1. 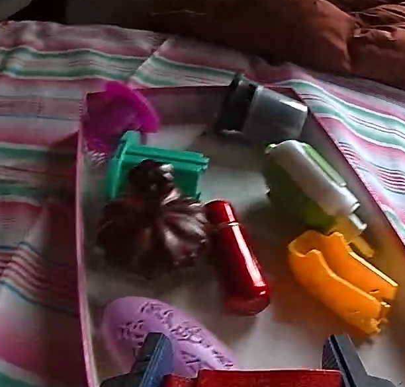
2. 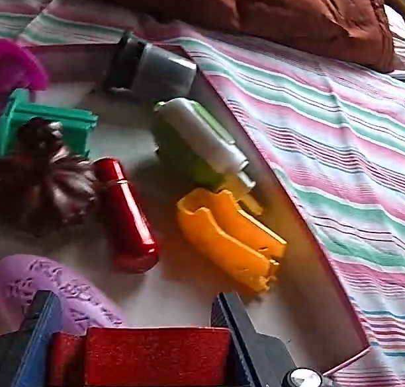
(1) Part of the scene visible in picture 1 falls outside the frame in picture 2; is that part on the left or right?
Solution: left
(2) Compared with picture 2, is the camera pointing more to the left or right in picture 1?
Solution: left
